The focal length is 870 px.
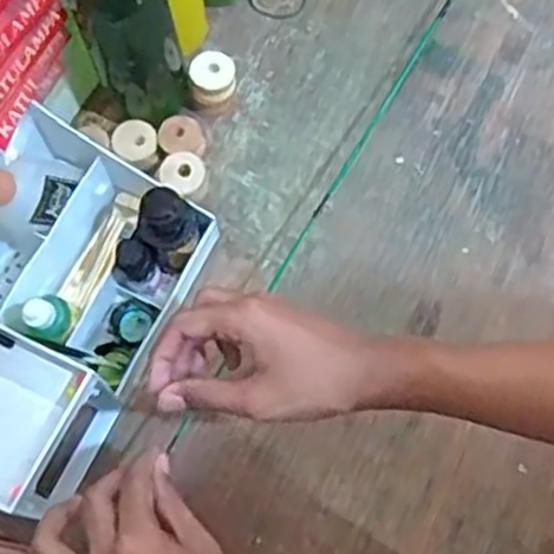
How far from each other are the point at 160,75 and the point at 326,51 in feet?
0.49

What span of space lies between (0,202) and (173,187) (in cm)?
13.0

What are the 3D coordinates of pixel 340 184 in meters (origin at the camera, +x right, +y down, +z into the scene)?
(0.048, -0.070, 0.654)

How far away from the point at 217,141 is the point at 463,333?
0.24 m

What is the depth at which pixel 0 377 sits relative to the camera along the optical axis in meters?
0.53

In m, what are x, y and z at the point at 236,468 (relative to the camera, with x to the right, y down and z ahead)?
(-0.027, 0.127, 0.591)

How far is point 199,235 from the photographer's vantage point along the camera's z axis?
607mm

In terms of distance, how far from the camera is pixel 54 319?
563mm

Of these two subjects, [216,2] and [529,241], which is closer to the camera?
[529,241]

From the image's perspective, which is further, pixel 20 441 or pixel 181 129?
pixel 181 129

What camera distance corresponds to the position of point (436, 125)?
673mm

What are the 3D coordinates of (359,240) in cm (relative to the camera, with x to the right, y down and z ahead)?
(6.1, -2.7, 64.2)

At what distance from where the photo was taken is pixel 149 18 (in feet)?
1.90

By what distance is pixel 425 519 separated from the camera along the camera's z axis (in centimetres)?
57.9

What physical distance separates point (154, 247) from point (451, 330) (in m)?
0.21

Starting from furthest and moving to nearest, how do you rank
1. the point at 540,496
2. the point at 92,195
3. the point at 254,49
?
the point at 254,49 → the point at 92,195 → the point at 540,496

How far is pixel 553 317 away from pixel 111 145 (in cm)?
34.3

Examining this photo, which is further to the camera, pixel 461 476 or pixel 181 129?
pixel 181 129

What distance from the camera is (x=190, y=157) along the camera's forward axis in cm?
62.0

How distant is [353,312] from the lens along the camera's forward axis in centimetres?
62.5

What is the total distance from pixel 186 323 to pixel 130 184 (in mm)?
185

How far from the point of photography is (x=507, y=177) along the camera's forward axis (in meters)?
0.66

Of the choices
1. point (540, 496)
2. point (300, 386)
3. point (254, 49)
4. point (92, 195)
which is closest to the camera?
point (300, 386)
